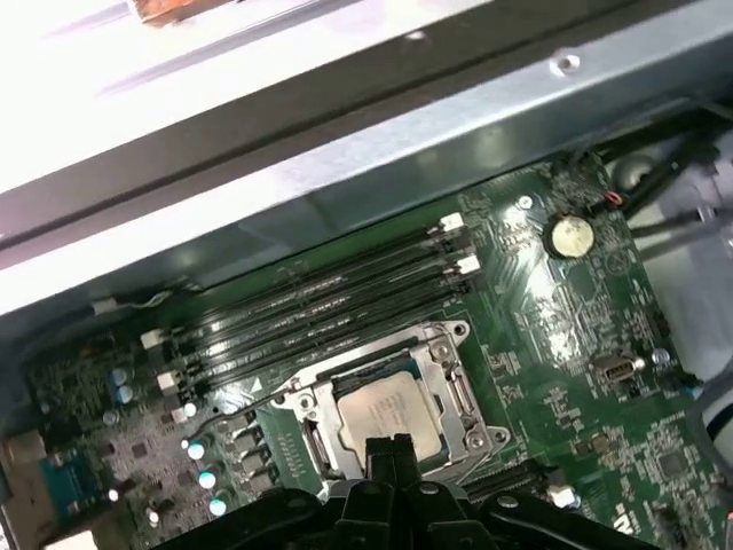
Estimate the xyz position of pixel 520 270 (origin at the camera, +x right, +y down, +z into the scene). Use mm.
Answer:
(76, -4, 222)

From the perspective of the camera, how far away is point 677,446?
0.726ft

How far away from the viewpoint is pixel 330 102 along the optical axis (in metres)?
0.072

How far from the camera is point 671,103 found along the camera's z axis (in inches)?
8.20

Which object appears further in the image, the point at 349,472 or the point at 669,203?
the point at 669,203

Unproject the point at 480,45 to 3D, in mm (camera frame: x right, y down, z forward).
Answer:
(19, -37, 72)

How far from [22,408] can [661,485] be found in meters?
0.309

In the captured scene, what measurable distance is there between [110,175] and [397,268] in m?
0.158

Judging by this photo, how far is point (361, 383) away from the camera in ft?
0.714

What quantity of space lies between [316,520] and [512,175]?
180 mm

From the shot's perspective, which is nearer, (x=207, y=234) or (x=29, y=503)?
(x=207, y=234)

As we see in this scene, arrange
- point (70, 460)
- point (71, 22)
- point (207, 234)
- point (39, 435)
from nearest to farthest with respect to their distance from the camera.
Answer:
1. point (207, 234)
2. point (39, 435)
3. point (70, 460)
4. point (71, 22)

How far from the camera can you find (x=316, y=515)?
10.3cm

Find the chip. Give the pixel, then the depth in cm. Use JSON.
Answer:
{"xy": [389, 414], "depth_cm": 21.4}

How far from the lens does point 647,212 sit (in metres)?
0.238

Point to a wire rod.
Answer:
[262, 402]

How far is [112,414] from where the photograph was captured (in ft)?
0.727

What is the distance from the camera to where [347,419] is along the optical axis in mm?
215

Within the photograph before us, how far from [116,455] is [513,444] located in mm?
196
